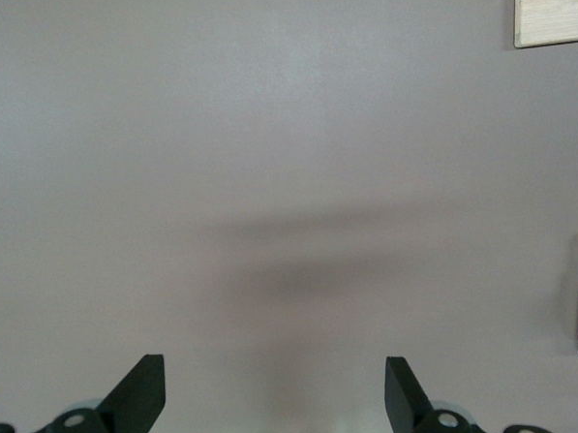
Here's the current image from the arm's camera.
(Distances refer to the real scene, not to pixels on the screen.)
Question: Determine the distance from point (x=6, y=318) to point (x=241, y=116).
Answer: ~20.5 in

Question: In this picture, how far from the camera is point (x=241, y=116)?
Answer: ~20.8 in

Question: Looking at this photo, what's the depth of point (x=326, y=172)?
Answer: ~21.2 in

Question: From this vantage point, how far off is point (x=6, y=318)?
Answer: ~24.9 in

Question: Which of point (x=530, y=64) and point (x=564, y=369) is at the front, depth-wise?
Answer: point (x=530, y=64)

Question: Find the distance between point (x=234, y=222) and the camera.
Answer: ~22.3 in

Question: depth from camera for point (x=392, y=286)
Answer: ~22.5 in

